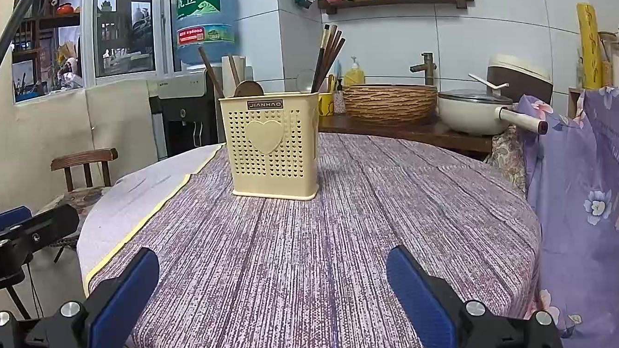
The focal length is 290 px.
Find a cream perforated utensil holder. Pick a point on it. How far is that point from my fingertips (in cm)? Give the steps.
Where the fingertips would meet: at (275, 246), depth ≈ 12.9 cm
Cream perforated utensil holder: at (270, 131), depth ≈ 39.6 cm
Ahead = object depth − fingertip depth = 39.6 − 12.9 = 26.7 cm
Right of the fingertips ≈ -0.4 cm
Down from the fingertips ≈ -8.8 cm
Total distance = √(ahead² + right² + down²) = √(26.7² + (-0.4)² + (-8.8)²) = 28.1 cm
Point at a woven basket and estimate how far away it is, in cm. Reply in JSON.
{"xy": [368, 102], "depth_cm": 91.8}
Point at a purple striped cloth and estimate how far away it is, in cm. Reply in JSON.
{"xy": [272, 331], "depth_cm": 18.7}
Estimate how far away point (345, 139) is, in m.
0.777
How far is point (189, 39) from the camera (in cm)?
101.1
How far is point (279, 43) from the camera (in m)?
1.074
